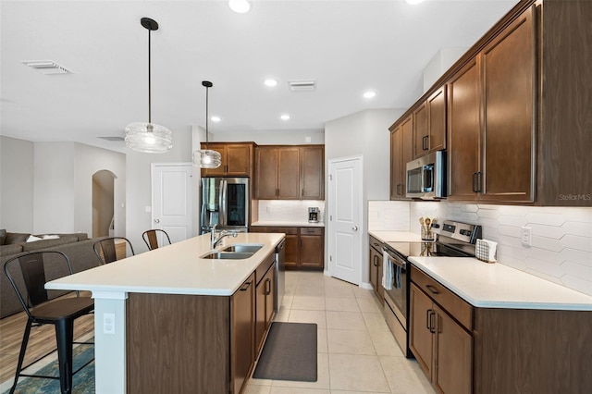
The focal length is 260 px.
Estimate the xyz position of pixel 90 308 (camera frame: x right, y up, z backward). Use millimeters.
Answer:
(-1519, -823, -1909)

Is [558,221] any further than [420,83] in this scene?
No

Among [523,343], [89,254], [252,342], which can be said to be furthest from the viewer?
[89,254]

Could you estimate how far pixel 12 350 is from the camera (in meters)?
2.35

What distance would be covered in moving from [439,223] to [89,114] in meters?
5.55

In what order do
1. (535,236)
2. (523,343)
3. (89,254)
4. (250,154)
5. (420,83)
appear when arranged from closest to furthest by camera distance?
(523,343) → (535,236) → (420,83) → (89,254) → (250,154)

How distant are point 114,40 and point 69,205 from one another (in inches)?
228

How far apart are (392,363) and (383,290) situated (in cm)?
96

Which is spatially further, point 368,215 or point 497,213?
point 368,215

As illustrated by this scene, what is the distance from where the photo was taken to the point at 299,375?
2.08 metres

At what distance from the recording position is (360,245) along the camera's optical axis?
13.3 ft

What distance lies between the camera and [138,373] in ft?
5.06

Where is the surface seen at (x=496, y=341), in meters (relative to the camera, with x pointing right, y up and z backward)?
(1.00, -0.73, -1.30)

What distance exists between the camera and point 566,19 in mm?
1232

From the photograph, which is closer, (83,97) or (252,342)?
(252,342)

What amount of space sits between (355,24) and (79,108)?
4353 millimetres

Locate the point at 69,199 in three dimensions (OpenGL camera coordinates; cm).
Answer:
(-546, -6, -625)

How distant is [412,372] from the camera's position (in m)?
2.11

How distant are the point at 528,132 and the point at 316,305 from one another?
2881 millimetres

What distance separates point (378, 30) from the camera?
83.9 inches

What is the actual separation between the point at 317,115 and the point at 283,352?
347 centimetres

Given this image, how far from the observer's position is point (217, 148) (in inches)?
199

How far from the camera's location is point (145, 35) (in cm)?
220
